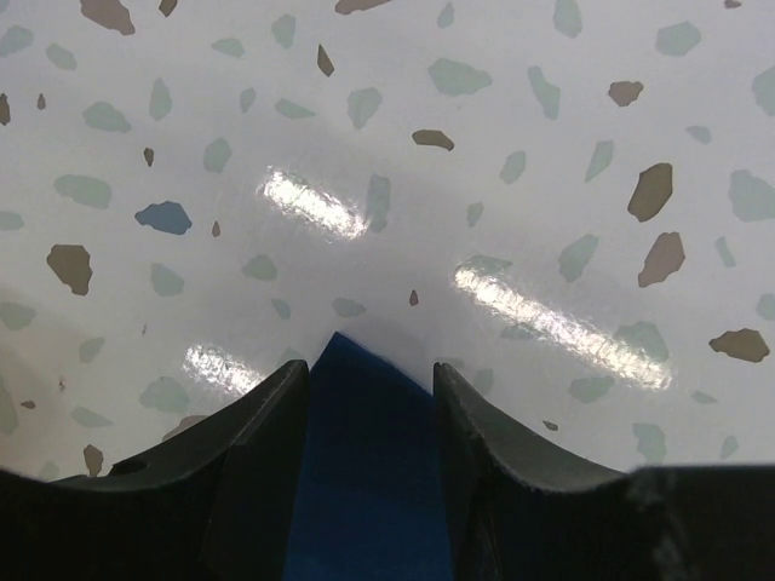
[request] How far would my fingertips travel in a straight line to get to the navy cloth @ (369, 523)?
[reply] 2.5 in
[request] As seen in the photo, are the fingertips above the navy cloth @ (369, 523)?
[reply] yes
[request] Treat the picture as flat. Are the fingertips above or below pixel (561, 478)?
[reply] above
